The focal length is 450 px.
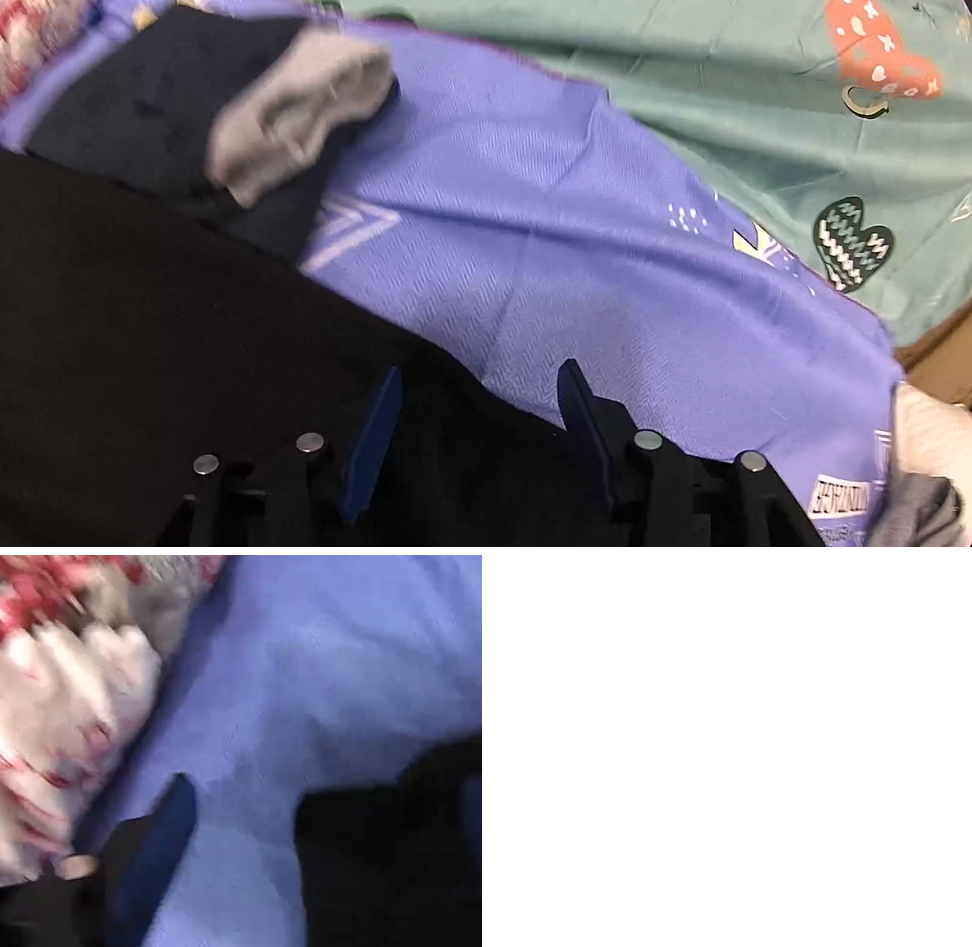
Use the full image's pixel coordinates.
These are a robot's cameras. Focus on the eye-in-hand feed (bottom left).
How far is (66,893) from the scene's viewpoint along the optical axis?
0.081m

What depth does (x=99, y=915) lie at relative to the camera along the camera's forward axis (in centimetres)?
7.8

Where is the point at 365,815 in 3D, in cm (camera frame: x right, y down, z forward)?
(4.4, 2.4, 15.6)

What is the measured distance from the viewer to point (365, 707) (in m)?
0.166

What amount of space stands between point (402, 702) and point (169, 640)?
9.4cm

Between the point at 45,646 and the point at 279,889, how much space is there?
0.372 feet

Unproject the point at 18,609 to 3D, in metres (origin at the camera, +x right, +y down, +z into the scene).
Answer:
(-0.067, -0.037, 0.117)

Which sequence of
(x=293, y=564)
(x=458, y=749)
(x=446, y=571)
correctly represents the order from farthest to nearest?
1. (x=293, y=564)
2. (x=446, y=571)
3. (x=458, y=749)

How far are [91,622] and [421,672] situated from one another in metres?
0.123

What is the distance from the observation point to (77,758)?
13.9cm

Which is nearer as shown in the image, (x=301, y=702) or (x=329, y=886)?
(x=329, y=886)

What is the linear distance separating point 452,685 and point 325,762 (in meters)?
0.059

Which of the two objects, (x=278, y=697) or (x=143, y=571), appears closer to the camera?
(x=143, y=571)

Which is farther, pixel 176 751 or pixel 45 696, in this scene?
pixel 176 751

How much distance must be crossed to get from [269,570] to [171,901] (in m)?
0.160

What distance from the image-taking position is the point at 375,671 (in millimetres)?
167

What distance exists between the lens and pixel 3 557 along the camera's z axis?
0.370ft

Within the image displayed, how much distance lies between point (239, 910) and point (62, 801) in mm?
73

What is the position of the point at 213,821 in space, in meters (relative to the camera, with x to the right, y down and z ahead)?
(-0.011, 0.028, 0.175)

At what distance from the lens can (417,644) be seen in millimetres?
171

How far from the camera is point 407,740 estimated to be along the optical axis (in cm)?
16.0

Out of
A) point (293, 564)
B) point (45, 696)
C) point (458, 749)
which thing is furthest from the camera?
point (293, 564)

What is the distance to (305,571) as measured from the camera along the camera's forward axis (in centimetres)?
20.4
